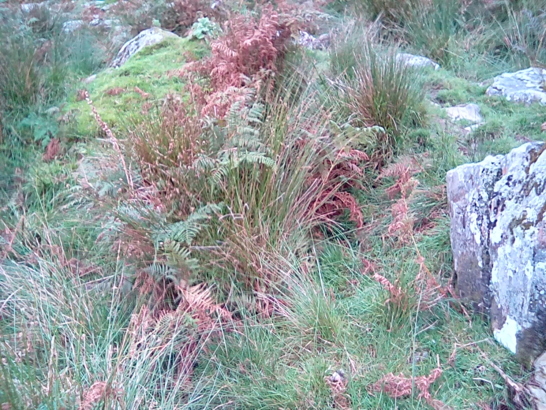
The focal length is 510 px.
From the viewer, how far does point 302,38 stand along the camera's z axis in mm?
5449

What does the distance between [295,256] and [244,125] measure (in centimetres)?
88

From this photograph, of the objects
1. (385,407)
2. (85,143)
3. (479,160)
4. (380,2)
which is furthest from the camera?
(380,2)

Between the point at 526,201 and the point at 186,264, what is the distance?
5.58 feet

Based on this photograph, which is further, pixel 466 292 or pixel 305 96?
pixel 305 96

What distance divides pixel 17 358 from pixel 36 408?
385 millimetres

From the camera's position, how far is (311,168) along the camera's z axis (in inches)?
138

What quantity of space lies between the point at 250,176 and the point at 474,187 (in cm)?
127

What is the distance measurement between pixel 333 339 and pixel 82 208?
194cm

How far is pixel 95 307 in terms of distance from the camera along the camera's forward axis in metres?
2.72

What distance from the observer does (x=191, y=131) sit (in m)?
3.12

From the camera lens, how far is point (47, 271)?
284cm

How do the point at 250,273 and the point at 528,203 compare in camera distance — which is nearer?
the point at 528,203

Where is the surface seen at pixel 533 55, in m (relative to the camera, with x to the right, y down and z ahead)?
(2.69, -1.54, 5.26)

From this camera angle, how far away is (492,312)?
253cm

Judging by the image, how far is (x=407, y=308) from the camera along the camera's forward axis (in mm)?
2631

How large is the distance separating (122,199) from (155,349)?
2.95 feet

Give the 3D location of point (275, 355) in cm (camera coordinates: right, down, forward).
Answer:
(1, 75, 256)

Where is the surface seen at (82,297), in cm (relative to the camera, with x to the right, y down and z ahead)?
(-100, 48, 266)

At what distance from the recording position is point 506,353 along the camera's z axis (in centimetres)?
239

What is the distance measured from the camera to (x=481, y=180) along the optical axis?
269 cm

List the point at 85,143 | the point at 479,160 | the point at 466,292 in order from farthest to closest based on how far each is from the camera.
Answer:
the point at 85,143 → the point at 479,160 → the point at 466,292

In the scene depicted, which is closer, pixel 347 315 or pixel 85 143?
pixel 347 315
